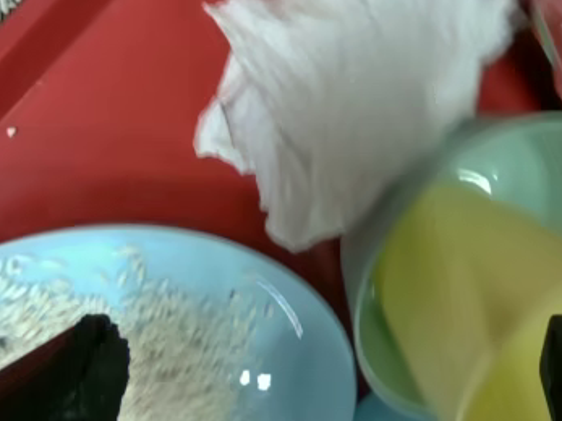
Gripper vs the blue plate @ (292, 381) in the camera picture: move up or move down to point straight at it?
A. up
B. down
B

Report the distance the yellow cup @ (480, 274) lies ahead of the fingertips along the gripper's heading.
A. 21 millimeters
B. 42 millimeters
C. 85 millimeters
B

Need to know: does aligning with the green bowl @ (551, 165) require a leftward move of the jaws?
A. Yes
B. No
B

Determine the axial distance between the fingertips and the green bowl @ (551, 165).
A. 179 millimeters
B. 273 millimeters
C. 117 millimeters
C

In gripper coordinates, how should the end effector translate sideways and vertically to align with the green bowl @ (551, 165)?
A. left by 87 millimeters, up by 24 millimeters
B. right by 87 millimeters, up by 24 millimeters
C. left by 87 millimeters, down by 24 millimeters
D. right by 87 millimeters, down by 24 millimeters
D

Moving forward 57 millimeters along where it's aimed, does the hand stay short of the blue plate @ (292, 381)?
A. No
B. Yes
B

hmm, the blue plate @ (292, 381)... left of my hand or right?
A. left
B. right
A

